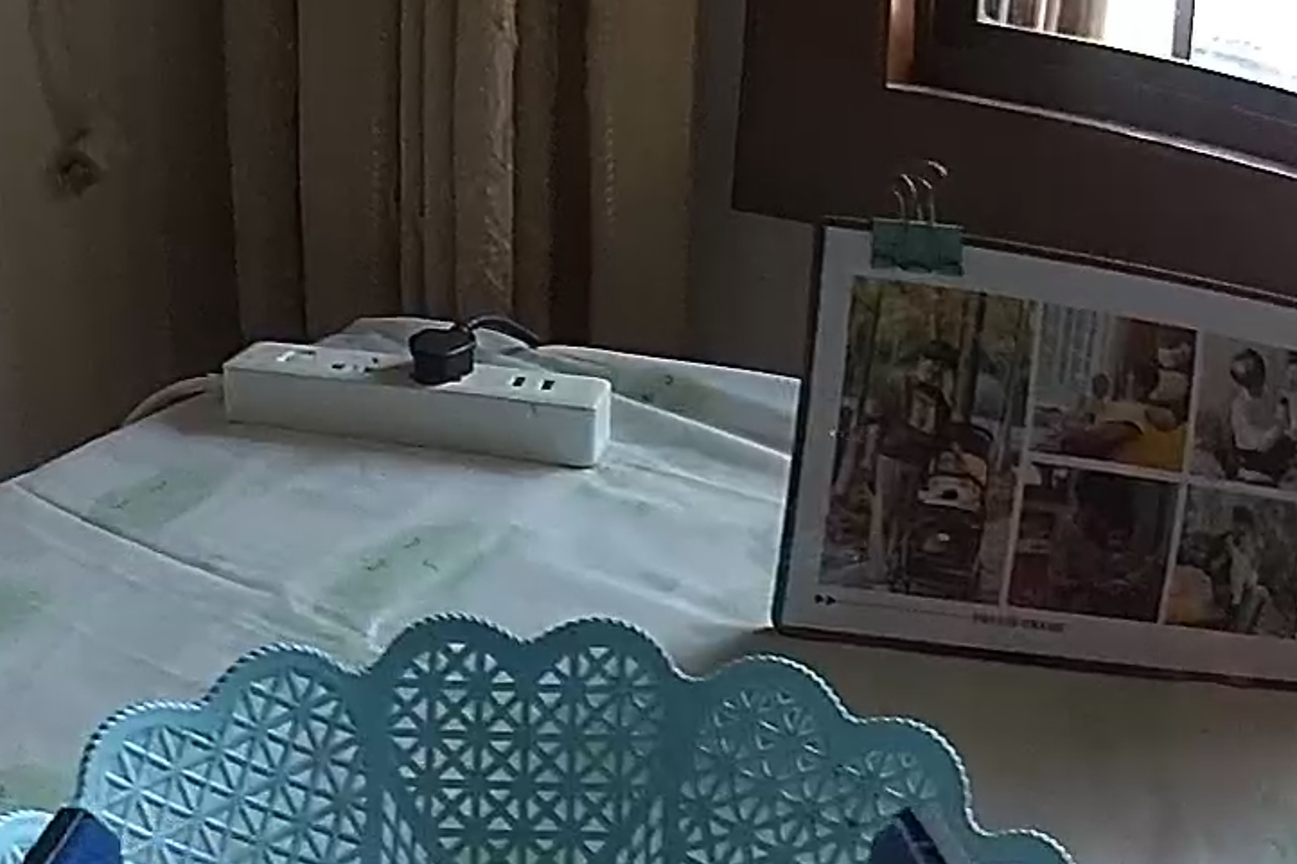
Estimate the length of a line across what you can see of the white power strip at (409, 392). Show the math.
True size ≈ 18.7 cm
Edges: (225, 369), (610, 418)
Apparent size = √((610 - 225)² + (418 - 369)²) = 388 px
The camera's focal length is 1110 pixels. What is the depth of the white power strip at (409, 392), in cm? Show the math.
Depth = focal length · true size / apparent size = 1110 · 18.7 / 388 = 53.5 cm
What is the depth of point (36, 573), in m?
0.392
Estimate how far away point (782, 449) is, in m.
0.504
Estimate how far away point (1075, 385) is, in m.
0.339
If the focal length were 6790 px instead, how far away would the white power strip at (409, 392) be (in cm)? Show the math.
Depth = focal length · true size / apparent size = 6790 · 18.7 / 388 = 327.2 cm
